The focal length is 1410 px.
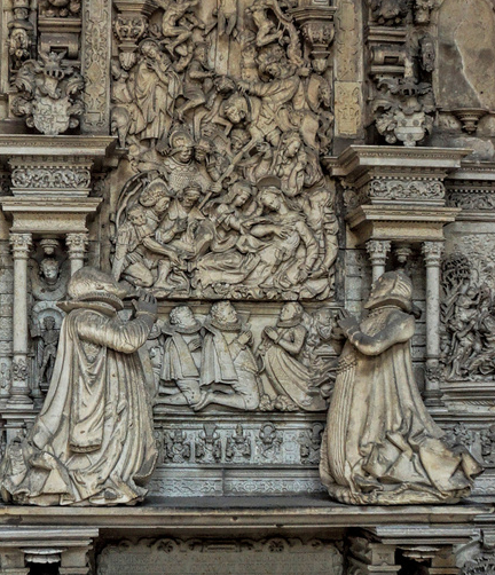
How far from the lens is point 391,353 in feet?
27.1

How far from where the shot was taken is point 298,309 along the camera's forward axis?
8.75 metres

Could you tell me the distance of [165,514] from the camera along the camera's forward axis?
25.7 ft

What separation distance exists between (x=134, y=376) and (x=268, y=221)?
1.39 meters

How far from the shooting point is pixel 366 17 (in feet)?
29.4

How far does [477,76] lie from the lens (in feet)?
30.0

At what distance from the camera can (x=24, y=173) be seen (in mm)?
8314

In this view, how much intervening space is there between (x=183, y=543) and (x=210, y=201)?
2085 millimetres

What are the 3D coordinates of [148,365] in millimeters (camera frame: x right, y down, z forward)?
(-596, 470, 8481)

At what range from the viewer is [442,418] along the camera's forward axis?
879 cm

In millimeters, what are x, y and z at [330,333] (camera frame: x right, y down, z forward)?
(514, 285, 8782)

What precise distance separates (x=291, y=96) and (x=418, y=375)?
1.92 metres

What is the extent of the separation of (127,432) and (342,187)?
2134 mm

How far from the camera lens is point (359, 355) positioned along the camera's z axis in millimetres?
8316

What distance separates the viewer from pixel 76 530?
7.74 meters

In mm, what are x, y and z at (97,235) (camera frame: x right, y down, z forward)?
(-922, -321, 8643)

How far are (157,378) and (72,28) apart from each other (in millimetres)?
2227

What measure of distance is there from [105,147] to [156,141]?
495 millimetres
